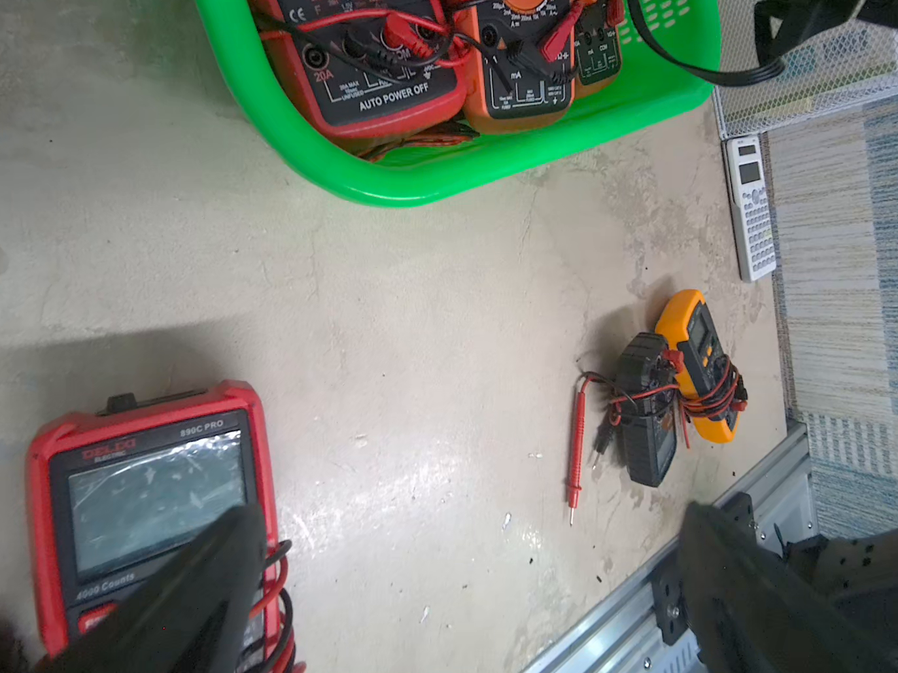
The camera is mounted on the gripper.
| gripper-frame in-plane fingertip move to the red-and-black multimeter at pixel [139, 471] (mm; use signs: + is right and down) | (-131, 53) |
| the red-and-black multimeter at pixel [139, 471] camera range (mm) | 172 |
